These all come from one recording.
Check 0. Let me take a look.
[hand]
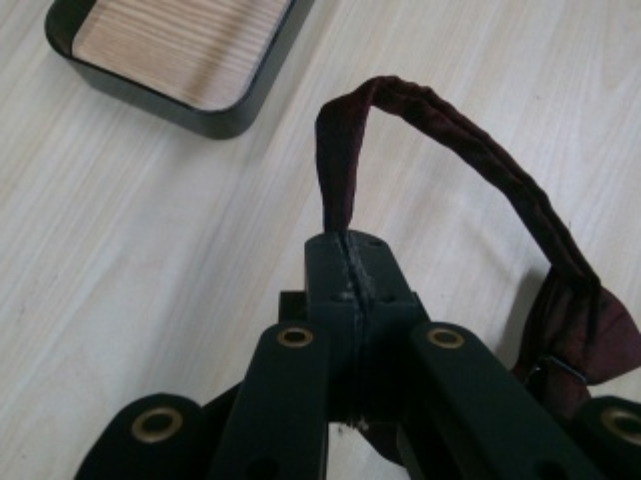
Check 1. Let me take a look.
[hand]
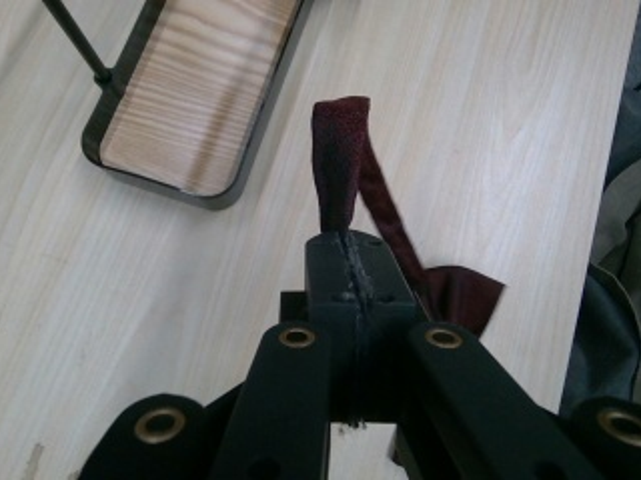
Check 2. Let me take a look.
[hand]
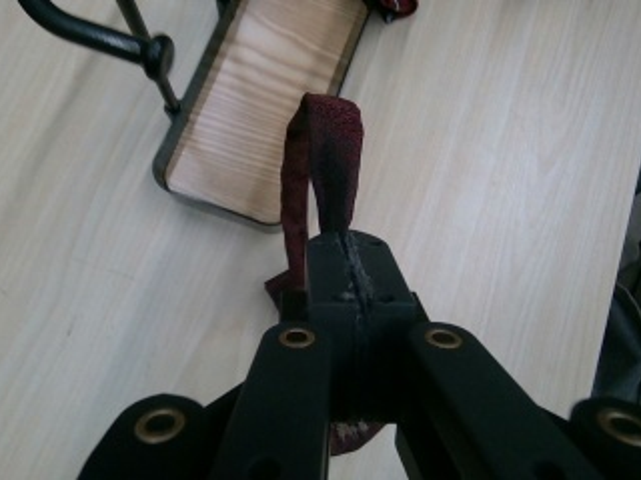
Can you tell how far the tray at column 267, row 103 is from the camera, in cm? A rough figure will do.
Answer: 31 cm
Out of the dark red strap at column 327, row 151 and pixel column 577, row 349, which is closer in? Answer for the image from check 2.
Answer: the dark red strap at column 327, row 151
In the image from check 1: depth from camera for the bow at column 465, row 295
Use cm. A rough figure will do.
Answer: 27 cm
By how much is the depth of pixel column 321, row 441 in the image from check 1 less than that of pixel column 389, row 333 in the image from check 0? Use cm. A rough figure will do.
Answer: 3 cm
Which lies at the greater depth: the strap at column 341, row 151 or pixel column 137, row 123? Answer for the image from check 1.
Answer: pixel column 137, row 123
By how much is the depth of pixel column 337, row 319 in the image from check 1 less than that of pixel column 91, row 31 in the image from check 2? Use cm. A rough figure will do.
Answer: 4 cm
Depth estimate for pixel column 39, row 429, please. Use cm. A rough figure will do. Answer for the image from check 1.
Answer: 25 cm
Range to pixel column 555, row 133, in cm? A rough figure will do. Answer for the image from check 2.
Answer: 33 cm
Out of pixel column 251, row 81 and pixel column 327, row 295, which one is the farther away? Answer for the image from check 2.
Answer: pixel column 251, row 81
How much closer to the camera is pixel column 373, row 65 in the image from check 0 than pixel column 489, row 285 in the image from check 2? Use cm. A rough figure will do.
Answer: 8 cm
